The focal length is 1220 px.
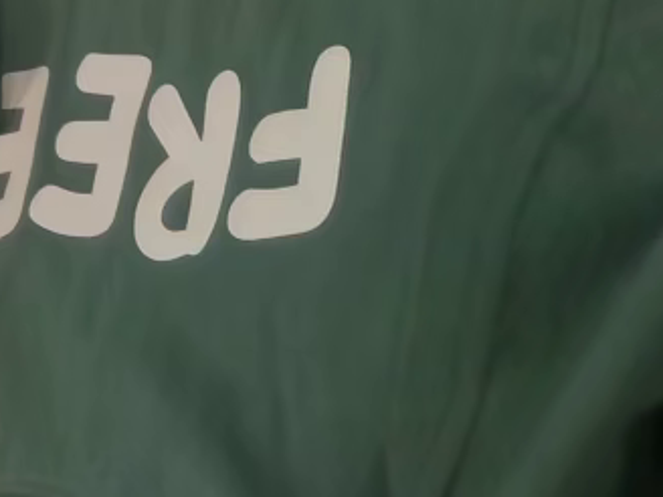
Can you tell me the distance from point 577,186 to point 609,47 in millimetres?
29

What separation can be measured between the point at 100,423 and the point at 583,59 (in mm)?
155

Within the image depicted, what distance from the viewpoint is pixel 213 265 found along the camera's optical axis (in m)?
0.308

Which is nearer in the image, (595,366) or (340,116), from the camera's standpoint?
(595,366)

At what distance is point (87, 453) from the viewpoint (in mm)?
320

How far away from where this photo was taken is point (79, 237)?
0.347 m

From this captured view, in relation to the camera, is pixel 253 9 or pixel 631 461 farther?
pixel 253 9

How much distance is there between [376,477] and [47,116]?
172 millimetres

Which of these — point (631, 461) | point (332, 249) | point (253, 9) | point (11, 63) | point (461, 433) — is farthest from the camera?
point (11, 63)

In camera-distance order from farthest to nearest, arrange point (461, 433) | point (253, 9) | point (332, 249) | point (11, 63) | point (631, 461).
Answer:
point (11, 63) → point (253, 9) → point (332, 249) → point (461, 433) → point (631, 461)

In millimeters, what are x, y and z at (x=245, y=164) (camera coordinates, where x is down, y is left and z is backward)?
(-21, 21, -310)

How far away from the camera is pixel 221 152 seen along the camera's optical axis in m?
0.318

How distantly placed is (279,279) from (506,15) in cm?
8.0

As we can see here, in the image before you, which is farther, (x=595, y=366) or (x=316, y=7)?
(x=316, y=7)

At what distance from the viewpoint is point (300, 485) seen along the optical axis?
0.270 metres

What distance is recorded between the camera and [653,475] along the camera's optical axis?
213 millimetres

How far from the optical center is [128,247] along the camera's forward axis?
33.2cm

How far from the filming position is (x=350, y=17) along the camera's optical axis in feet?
0.983

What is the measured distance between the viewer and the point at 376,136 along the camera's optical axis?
0.930ft

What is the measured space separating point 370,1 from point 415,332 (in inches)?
3.35

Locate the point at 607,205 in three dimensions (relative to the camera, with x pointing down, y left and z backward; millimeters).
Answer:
(-9, -54, -238)

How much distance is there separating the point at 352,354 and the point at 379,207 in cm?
3.4

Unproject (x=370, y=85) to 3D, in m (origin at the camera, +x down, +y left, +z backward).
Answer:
(-0.038, -0.009, -0.289)
